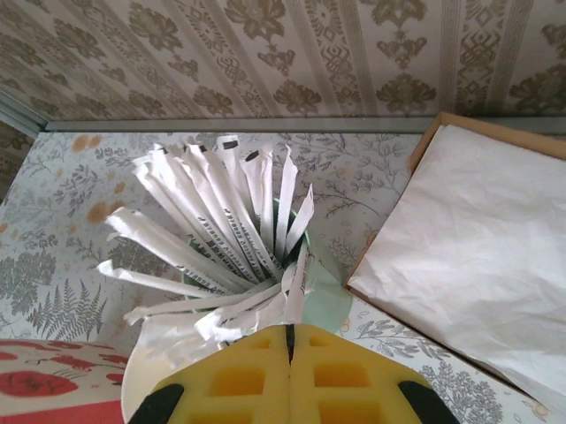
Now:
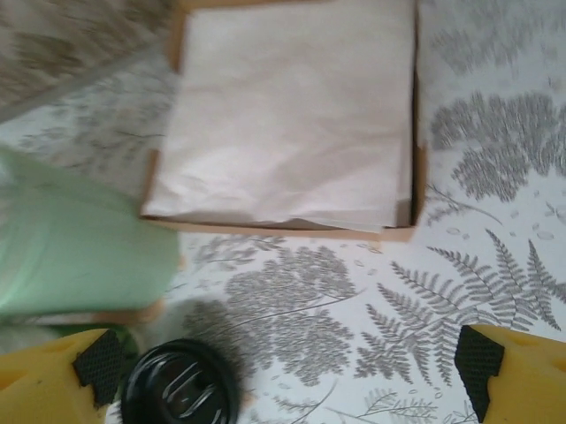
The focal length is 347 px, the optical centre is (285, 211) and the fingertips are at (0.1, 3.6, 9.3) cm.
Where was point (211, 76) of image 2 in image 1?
[446, 190]
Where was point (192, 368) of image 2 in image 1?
out of view
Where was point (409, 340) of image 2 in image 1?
out of view
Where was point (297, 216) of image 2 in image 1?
[494, 366]
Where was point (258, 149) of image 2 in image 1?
[468, 278]
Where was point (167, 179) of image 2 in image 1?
[376, 263]
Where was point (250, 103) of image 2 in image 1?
[476, 233]
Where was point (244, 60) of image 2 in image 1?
[482, 190]
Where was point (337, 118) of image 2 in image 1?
[559, 289]
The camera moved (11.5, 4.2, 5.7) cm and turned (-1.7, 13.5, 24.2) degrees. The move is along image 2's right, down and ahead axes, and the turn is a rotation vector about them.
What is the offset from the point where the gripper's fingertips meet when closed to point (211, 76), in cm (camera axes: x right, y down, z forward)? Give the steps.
Same point in image 1: (446, 190)
Lens distortion: small
Corrected for the turn = (446, 190) rotated by (1.7, -13.5, -24.2) degrees = (335, 138)
Disparity in x = 335 − 211 = 124 px
Pixels from centre = 335 − 285 = 50 px
Depth = (focal length × move right − pixels from centre × move ahead) ÷ disparity = (347 × 11.5 − 50 × 5.7) ÷ 124 = (3990.5 − 285) ÷ 124 = 3705.5 ÷ 124 = 29.9 cm
Right of the camera = (x − centre x) × depth ÷ focal length = (211 − 285) × 29.9 ÷ 347 = -6.4 cm
Down from the camera = (y − centre y) × depth ÷ focal length = (76 − 211) × 29.9 ÷ 347 = -11.6 cm
Offset = (right, down, depth) − fingertips = (-6.4, -11.6, 29.9) − (0.1, 3.6, 9.3) = (-6.5, -15.2, 20.6) cm
Between the fingers? no
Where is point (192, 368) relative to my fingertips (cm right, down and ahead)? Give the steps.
Same point in image 1: out of view, so can't triangulate
Depth ≈ 26.4 cm
Right of the camera ≈ -7.2 cm
Down from the camera ≈ 12.1 cm
Offset = (right, down, depth) − fingertips = (-7.2, 12.1, 26.4) − (0.1, 3.6, 9.3) = (-7.3, 8.5, 17.1) cm
Between the fingers? no
